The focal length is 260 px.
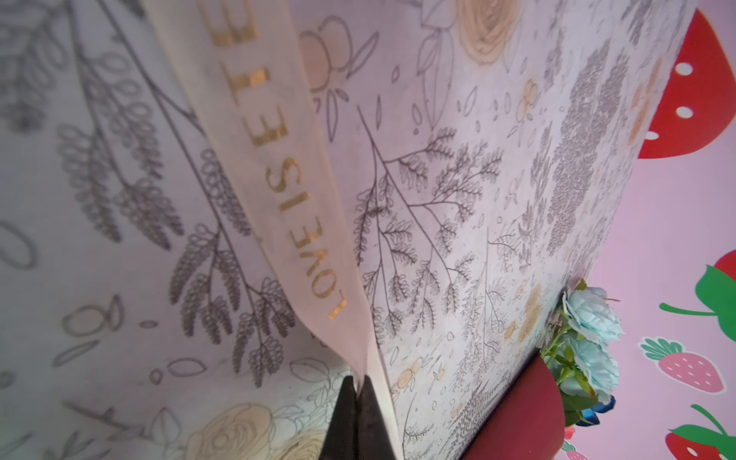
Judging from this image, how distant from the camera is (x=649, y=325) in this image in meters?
0.421

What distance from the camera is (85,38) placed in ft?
0.128

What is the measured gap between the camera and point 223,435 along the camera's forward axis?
0.079 metres

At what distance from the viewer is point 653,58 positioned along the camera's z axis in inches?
8.54

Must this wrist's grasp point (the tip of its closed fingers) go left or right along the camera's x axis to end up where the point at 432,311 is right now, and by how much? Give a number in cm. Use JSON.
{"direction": "right", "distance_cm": 4.0}

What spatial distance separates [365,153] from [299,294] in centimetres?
4.4

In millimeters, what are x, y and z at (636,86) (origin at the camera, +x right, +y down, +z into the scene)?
(232, -121, 215)

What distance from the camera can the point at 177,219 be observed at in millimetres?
53

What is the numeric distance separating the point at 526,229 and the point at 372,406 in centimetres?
15.7

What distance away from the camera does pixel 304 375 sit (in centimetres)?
9.1

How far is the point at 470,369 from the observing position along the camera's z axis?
0.203 m

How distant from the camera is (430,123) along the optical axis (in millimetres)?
88

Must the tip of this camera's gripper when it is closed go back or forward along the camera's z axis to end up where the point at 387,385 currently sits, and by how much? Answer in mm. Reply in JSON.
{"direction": "forward", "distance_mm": 37}

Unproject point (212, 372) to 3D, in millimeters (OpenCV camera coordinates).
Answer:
(-39, 33, 70)

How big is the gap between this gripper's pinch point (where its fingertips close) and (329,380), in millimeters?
12

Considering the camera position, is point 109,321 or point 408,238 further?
point 408,238

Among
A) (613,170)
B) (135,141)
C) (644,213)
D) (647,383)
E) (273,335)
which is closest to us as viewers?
(135,141)

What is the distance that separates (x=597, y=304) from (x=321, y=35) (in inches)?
14.45

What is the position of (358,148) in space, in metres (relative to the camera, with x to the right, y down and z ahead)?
(0.000, -0.025, 0.074)

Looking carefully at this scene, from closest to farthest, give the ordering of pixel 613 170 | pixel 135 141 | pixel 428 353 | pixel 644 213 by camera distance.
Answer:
pixel 135 141
pixel 428 353
pixel 613 170
pixel 644 213

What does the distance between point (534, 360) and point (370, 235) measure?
374 mm

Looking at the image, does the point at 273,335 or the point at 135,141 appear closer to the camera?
the point at 135,141

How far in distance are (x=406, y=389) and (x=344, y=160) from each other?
0.420 ft

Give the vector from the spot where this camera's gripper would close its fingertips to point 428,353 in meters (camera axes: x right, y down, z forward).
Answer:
(0.041, 0.010, 0.053)

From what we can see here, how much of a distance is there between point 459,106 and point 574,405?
38.0 cm

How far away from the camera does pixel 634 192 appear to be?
363mm

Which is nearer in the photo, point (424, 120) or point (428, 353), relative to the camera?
point (424, 120)
